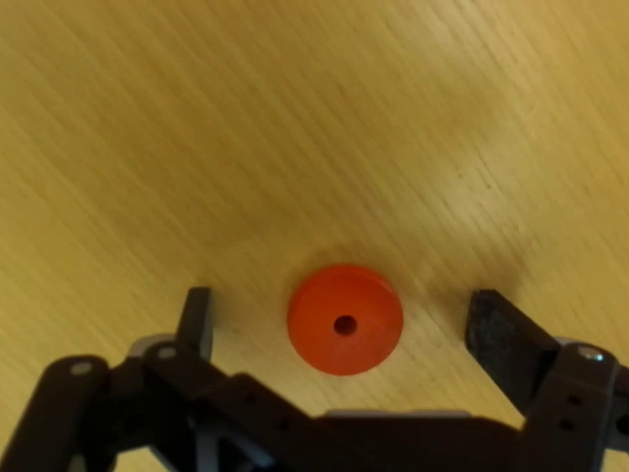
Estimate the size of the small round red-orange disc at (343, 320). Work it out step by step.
Actual size ≈ 3.6 cm
Edge pixels: (287, 320), (402, 320)
Apparent size = 402 - 287 = 115 px
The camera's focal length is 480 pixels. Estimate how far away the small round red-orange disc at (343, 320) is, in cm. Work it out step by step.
Distance = focal length * actual size / apparent size = 480 * 3.6 / 115 = 15.0 cm
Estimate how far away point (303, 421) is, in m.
0.085
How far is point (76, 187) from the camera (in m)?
0.154
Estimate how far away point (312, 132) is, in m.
0.147
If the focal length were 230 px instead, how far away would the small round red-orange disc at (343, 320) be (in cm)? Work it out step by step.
Distance = focal length * actual size / apparent size = 230 * 3.6 / 115 = 7.2 cm
